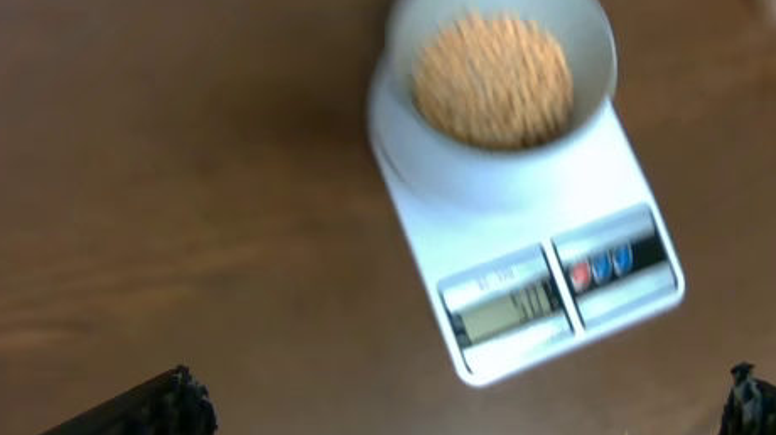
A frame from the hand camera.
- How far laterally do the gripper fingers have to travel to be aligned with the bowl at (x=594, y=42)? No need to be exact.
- Right 0.07 m.
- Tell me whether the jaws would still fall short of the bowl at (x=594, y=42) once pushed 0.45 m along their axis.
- No.
